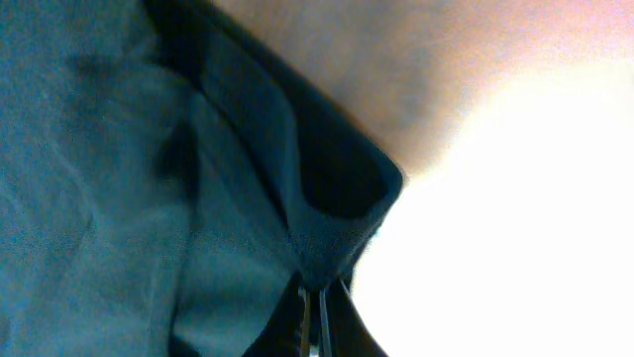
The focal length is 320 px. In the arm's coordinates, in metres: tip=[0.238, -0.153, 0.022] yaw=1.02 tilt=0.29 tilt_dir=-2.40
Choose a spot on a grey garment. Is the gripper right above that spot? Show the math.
Grey garment: pixel (267, 229)
Where the gripper would land: (335, 243)
Offset right in the image ≈ -0.028 m
Offset up in the image ≈ 0.002 m
Image right, in the arm's axes = (cos(yaw), sin(yaw)) = (cos(1.02), sin(1.02)) = (0.523, 0.852)
Image up, in the arm's axes = (-sin(yaw), cos(yaw)) = (-0.852, 0.523)
Move = offset right × image right + offset up × image up = -0.028 × (0.523, 0.852) + 0.002 × (-0.852, 0.523) = (-0.016, -0.023) m
Goal = tip + move = (0.238, -0.153) + (-0.016, -0.023) = (0.222, -0.176) m
Length of the move = √((-0.016)² + (-0.023)²) = 0.028 m
Lined up (within 0.02 m)? 0.028 ≥ 0.02, so no
